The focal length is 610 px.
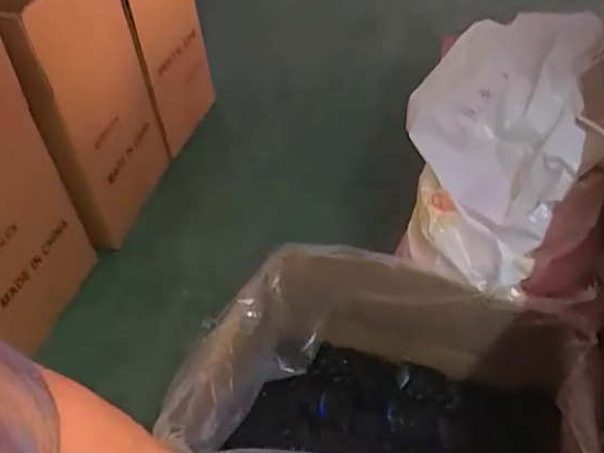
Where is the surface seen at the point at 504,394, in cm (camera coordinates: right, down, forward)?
(31.9, 26.4, 94.6)

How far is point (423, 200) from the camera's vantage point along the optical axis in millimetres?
1005

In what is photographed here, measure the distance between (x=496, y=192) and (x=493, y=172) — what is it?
0.03 m

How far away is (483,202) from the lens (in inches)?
39.26

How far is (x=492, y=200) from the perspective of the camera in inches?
38.87

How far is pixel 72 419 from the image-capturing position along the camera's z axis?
1.116 ft

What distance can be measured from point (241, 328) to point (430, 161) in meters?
0.42

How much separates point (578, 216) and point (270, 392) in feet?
1.85

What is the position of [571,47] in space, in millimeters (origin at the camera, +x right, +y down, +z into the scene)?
(426, -282, 963)

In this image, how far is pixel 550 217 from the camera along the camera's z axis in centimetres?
87.8

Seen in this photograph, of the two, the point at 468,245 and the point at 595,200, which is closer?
the point at 595,200

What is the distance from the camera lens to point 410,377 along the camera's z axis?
3.353ft

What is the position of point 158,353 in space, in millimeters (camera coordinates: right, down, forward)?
(-362, 321, 1537)

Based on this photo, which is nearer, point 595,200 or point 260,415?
point 595,200

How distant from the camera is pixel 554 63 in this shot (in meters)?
0.96

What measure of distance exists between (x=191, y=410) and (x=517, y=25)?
80.0cm

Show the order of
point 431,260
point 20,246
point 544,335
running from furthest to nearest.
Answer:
point 20,246, point 431,260, point 544,335

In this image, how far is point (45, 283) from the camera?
153.7cm

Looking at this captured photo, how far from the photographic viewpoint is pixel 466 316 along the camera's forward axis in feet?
2.99

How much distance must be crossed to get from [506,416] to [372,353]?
0.26 m

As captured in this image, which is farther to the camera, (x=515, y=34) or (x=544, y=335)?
(x=515, y=34)

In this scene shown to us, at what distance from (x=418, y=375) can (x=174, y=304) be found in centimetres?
76.2

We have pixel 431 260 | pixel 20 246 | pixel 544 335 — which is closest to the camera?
pixel 544 335
